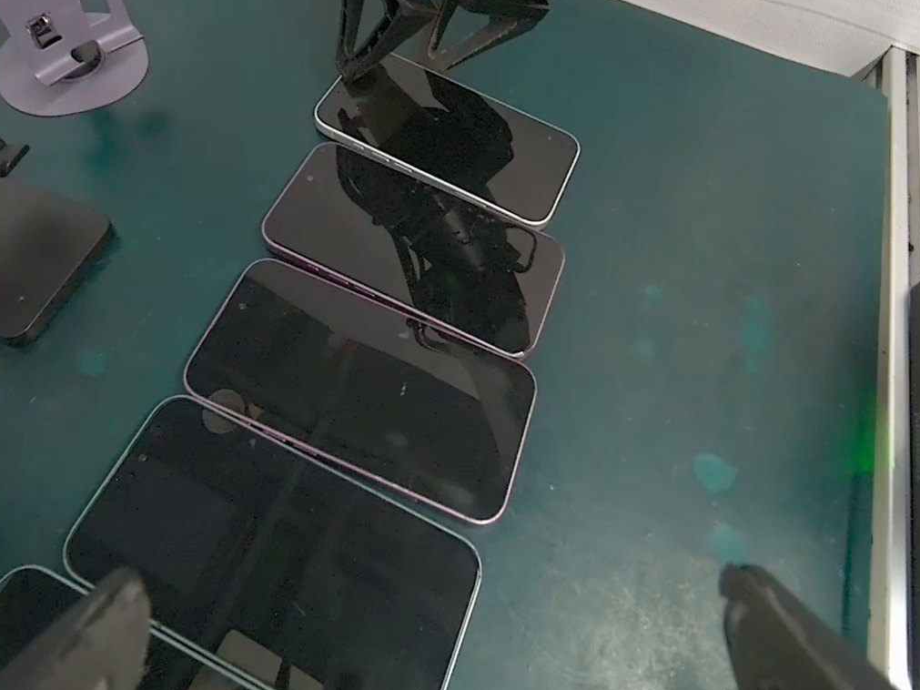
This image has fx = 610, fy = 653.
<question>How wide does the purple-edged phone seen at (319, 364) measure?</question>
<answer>About 72 millimeters</answer>
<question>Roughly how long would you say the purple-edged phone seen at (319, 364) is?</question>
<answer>About 149 millimeters</answer>
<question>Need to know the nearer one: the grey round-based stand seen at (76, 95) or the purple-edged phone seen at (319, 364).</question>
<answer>The purple-edged phone</answer>
